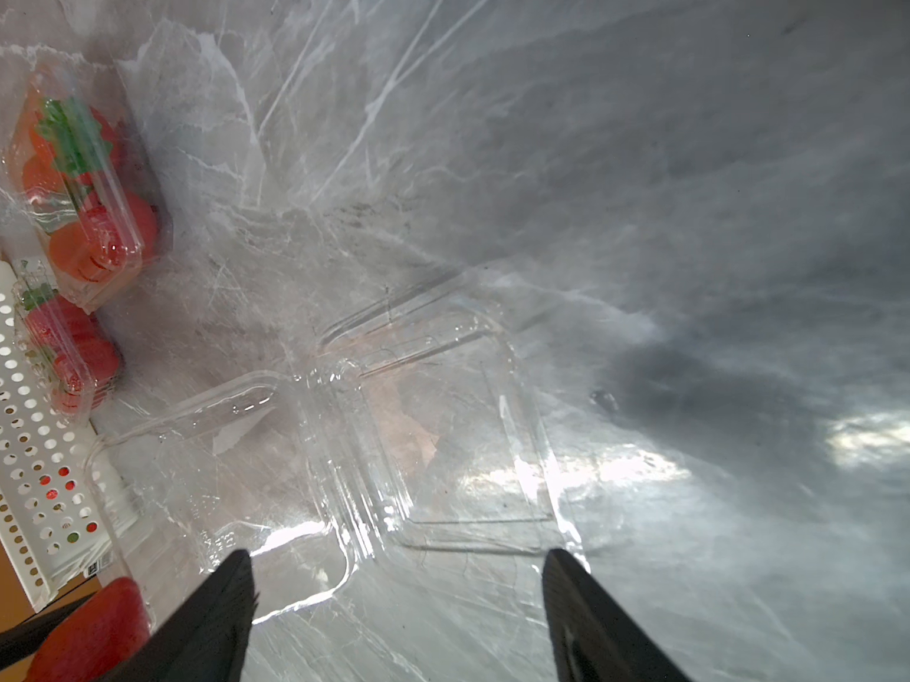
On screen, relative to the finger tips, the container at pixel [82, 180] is higher.
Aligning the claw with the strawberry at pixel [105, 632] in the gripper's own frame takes 11.1 centimetres to the left and 6.8 centimetres down.
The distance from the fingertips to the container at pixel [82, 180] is 23.2 centimetres.
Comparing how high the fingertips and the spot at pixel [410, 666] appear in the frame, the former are higher.
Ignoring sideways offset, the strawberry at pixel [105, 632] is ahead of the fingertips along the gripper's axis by 2.5 centimetres.
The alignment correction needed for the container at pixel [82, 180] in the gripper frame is 16.3 centimetres to the left and 6.8 centimetres up.
